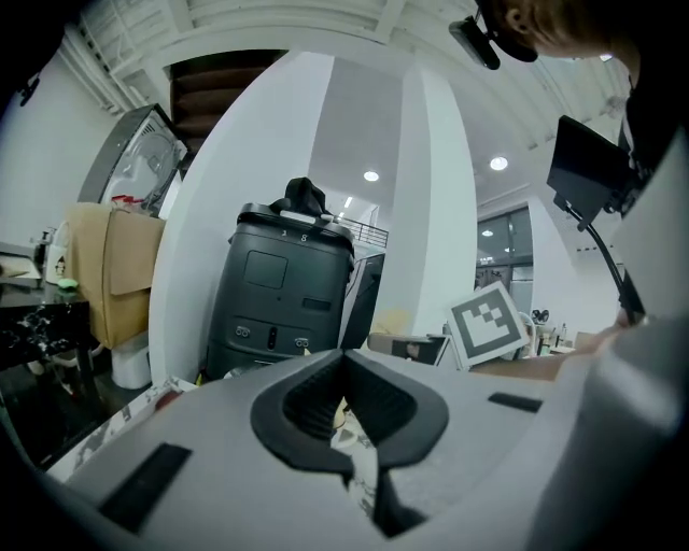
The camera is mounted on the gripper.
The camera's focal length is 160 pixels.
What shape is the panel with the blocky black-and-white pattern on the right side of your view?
Square, tilted slightly

Estimate the real-world distance between the dark grey wheeled machine at (x=283, y=290) and the surface at (x=292, y=129).
approx 59.6 inches

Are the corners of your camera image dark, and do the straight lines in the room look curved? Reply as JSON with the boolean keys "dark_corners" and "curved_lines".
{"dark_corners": true, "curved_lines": true}

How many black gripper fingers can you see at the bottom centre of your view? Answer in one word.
Two

